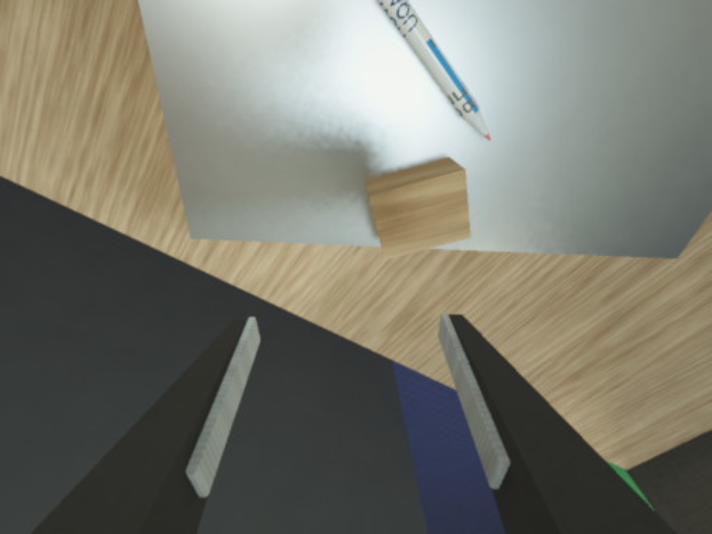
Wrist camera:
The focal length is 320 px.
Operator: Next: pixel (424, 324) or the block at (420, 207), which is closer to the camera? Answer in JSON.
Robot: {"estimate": "block at (420, 207)"}
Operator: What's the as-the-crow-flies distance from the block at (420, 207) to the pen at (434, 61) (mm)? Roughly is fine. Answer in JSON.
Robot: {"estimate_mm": 62}
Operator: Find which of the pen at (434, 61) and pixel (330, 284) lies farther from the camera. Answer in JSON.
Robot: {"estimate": "pixel (330, 284)"}
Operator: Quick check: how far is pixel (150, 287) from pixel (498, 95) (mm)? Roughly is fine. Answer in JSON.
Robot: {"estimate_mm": 633}
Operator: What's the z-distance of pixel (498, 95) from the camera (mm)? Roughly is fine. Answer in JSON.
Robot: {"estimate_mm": 152}
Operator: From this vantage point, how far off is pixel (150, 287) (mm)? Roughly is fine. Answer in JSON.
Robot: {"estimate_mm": 584}
